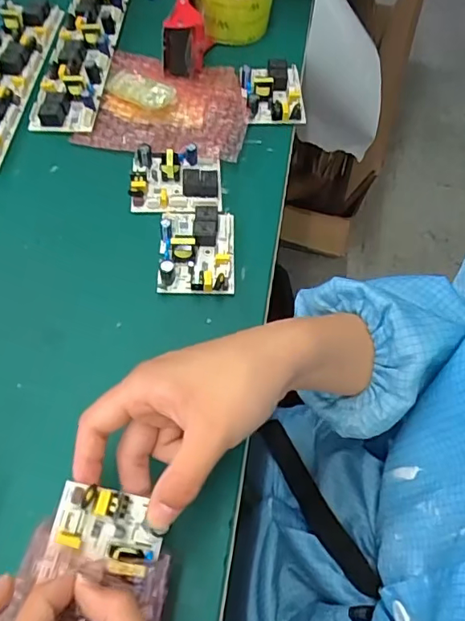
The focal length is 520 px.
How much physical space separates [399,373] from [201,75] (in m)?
0.393

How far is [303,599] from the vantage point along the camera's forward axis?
488mm

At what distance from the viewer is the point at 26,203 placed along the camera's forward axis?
1.521 feet

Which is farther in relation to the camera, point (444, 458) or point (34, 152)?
point (34, 152)

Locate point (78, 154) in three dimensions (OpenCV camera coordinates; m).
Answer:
(-0.146, -0.149, 0.494)

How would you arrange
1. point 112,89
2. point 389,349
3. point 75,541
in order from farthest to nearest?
1. point 112,89
2. point 389,349
3. point 75,541

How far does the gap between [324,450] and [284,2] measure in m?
0.551

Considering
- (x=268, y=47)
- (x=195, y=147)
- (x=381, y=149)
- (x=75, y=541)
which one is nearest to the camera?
(x=75, y=541)

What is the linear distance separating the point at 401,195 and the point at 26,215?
1.278 metres

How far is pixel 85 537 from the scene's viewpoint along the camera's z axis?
11.66 inches

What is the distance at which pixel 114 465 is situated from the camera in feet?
1.041

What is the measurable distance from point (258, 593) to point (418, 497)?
0.243m

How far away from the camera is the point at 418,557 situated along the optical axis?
333mm

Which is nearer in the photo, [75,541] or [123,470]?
[75,541]

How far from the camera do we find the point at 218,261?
43.2cm

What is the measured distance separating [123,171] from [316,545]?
36.7 cm

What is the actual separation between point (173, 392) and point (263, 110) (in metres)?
0.354

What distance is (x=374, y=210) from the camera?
1480mm

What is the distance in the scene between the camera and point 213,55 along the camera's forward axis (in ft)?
1.981

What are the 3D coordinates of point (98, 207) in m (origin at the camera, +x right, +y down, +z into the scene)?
(-0.120, -0.092, 0.466)

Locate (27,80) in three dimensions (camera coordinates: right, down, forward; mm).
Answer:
(-208, -233, 527)

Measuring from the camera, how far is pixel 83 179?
0.478 m

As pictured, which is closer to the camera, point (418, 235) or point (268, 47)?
point (268, 47)
